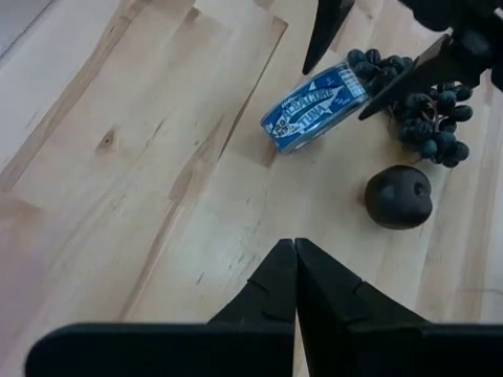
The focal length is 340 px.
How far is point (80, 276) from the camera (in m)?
0.24
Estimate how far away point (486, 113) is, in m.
0.41
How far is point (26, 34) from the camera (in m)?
0.27
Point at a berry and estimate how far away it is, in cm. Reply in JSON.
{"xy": [460, 114], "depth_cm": 33.2}
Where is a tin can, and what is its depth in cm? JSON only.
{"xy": [331, 95], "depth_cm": 23.9}
